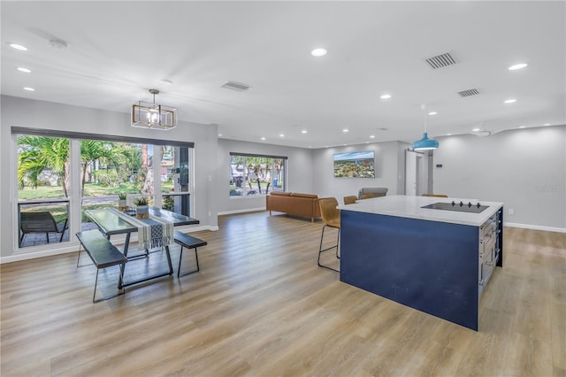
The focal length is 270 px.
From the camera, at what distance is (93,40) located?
231 centimetres

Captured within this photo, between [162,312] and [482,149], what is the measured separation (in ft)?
25.9

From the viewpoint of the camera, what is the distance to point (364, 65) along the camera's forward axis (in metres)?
2.83

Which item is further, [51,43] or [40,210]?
[40,210]

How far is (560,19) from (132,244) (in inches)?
233

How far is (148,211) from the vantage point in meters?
3.44

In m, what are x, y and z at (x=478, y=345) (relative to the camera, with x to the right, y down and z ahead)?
(1.47, 1.19, 2.03)

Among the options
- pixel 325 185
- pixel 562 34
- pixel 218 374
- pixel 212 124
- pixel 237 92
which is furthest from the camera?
pixel 325 185

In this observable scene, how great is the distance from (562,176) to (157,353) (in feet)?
26.7

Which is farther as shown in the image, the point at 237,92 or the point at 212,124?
the point at 212,124

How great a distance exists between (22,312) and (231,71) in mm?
3103

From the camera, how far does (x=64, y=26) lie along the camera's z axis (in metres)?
2.12

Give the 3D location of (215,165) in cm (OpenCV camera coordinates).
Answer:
(-156, -54, 621)

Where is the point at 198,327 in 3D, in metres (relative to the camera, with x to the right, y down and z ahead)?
(-0.71, 1.17, 2.25)

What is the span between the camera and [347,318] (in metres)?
2.42

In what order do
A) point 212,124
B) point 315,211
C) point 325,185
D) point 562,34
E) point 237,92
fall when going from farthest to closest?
point 325,185 → point 315,211 → point 212,124 → point 237,92 → point 562,34

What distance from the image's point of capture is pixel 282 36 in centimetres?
224

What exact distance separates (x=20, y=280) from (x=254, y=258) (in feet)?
9.31

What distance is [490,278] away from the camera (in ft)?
10.8

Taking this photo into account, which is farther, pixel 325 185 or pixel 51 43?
pixel 325 185

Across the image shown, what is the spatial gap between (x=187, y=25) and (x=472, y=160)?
24.7 ft

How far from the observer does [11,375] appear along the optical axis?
1708mm

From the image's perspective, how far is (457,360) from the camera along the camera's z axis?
6.12 feet
